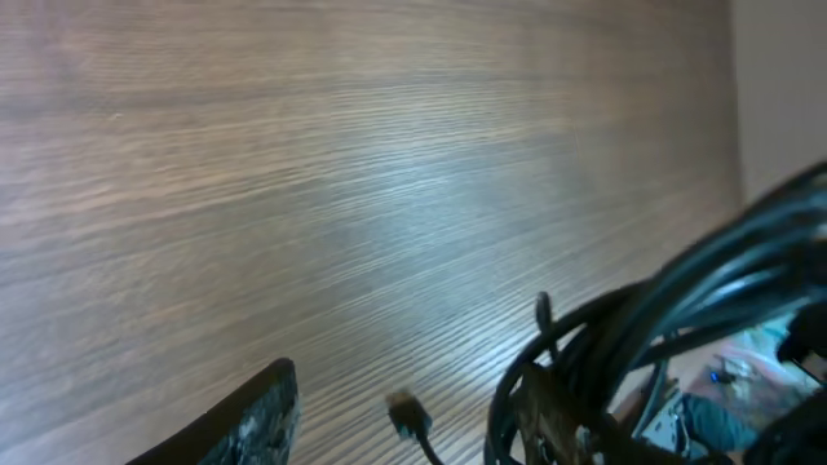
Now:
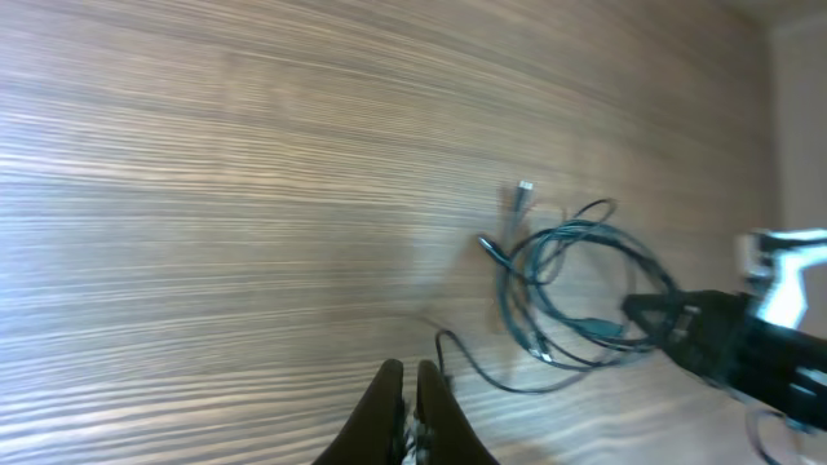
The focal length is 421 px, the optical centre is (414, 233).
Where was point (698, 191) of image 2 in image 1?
[656, 67]
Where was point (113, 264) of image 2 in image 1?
out of view
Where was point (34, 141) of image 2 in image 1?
out of view
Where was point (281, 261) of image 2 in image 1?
[159, 310]
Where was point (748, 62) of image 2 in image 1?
out of view
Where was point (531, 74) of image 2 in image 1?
out of view
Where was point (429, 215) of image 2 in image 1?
[357, 181]
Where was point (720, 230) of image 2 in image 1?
[678, 106]
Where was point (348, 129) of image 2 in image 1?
[207, 87]
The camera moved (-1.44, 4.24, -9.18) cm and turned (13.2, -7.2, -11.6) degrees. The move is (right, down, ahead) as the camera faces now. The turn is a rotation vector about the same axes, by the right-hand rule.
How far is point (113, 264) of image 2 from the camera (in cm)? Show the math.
Same point in image 1: out of view, so can't triangulate
Depth by eye ≈ 25.2 cm
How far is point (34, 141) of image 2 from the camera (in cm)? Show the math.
Same point in image 1: out of view, so can't triangulate
Depth by eye ≈ 23.7 cm
